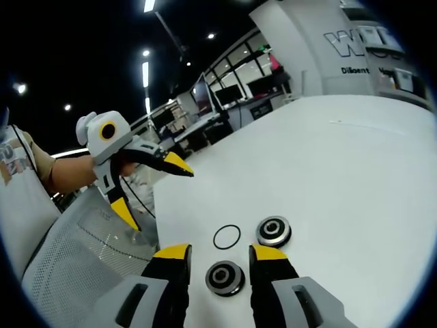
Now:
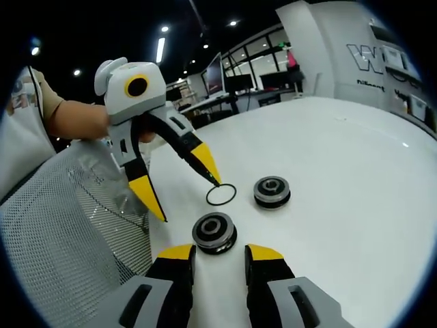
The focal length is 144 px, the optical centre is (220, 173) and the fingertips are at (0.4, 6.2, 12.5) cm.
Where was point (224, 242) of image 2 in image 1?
[234, 288]
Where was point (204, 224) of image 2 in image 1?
[215, 273]
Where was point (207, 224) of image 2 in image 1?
[217, 273]
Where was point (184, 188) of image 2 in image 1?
[191, 227]
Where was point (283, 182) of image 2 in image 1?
[283, 222]
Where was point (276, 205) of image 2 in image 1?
[278, 246]
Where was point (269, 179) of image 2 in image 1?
[269, 220]
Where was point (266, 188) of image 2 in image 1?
[268, 232]
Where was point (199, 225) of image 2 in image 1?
[210, 274]
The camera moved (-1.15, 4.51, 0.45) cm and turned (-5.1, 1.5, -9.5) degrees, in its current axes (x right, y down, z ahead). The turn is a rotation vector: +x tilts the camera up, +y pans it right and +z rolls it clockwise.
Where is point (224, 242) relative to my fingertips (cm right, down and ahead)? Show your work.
Match in image 1: (234, 288)
Lens distortion: too large to triangulate
Estimated depth ≈ 11.8 cm
Right of the camera ≈ 0.4 cm
Down from the camera ≈ 6.1 cm
From the fingertips = (right, down, depth) − fingertips = (0.4, 6.1, 11.8) − (0.4, 6.2, 12.5) = (0.0, -0.1, -0.7) cm
Would the fingertips close on that exact spot? yes
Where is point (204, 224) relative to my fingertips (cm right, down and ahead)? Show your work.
Match in image 1: (215, 273)
Lens distortion: too large to triangulate
Estimated depth ≈ 13.5 cm
Right of the camera ≈ -1.5 cm
Down from the camera ≈ 5.0 cm
From the fingertips = (right, down, depth) − fingertips = (-1.5, 5.0, 13.5) − (0.4, 6.2, 12.5) = (-1.9, -1.2, 1.0) cm
Would the fingertips close on that exact spot? maybe
